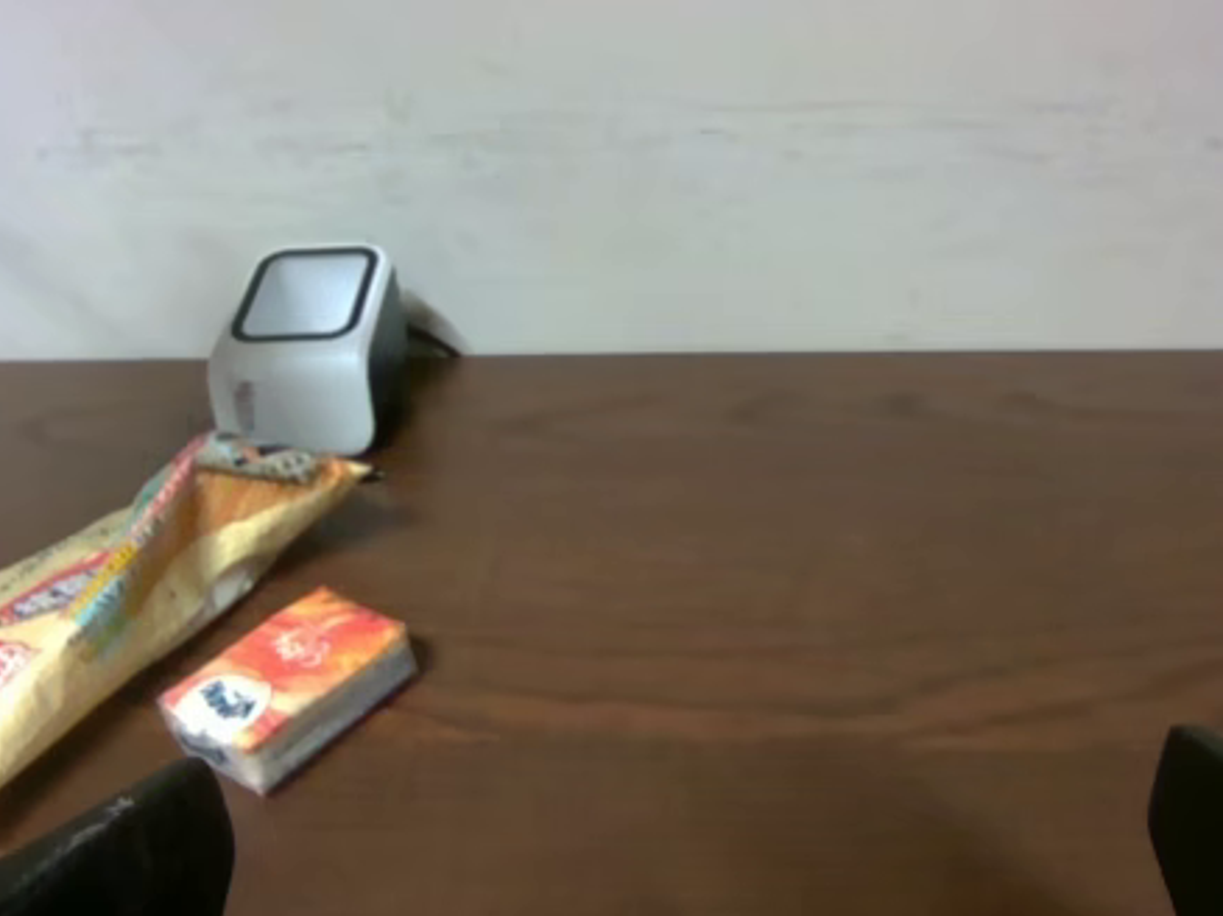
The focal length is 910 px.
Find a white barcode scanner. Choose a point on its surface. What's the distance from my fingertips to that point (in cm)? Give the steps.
Where the fingertips would meet: pixel (668, 832), depth ≈ 9.5 cm
White barcode scanner: pixel (308, 353), depth ≈ 47.6 cm
Ahead = object depth − fingertip depth = 47.6 − 9.5 = 38.1 cm
Right of the fingertips ≈ -19.0 cm
Down from the fingertips ≈ -11.2 cm
Straight-line distance = √(ahead² + right² + down²) = √(38.1² + (-19.0)² + (-11.2)²) = 44.0 cm
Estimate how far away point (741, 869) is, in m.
0.270
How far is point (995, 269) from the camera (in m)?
0.570
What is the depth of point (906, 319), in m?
0.590
